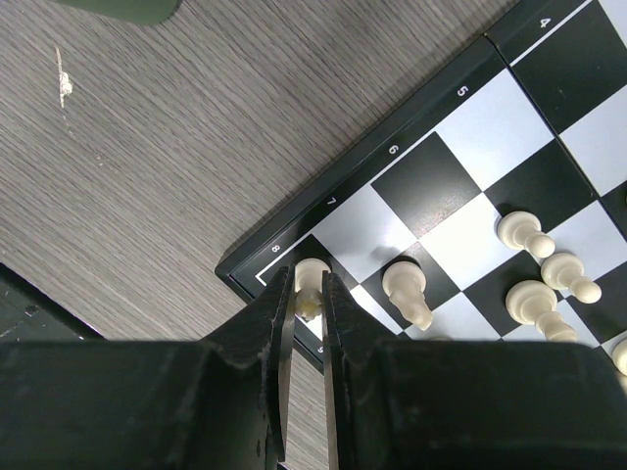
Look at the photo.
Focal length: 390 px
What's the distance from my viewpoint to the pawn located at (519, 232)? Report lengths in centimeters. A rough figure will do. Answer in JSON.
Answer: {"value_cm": 14}
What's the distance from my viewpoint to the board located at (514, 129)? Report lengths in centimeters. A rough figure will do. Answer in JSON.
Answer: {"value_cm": 14}
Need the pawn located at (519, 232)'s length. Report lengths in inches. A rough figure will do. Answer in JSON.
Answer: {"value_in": 1}
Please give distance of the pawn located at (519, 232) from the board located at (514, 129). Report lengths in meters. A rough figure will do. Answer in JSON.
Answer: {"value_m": 0.04}
